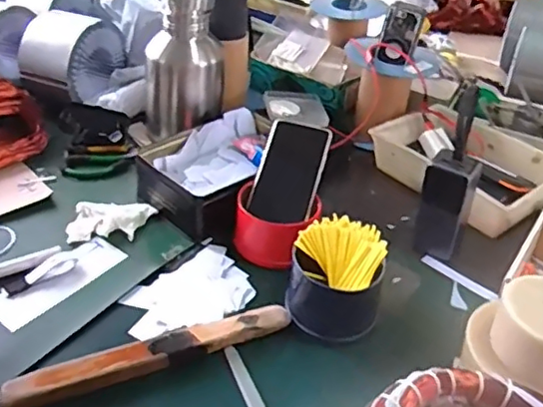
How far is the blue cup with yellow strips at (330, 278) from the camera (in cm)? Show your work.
Edges: (336, 214), (336, 342)
Actual size: about 13.8 cm
Size in pixels = 342 - 214 = 128 px
Focal length: about 590 px
Depth = focal length * actual size / size in pixels = 590 * 13.8 / 128 = 63.6 cm
